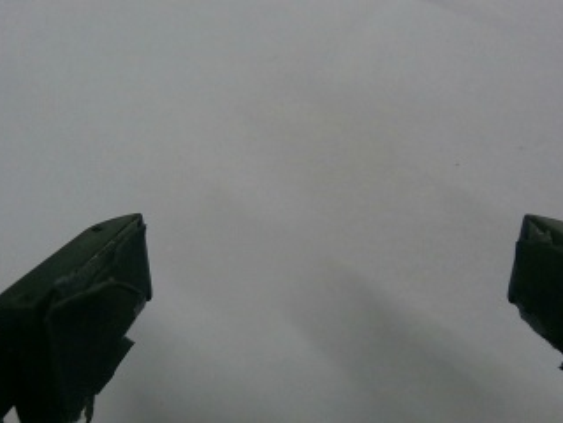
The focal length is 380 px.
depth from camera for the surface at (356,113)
about 0.178 metres
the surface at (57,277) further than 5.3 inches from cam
nope
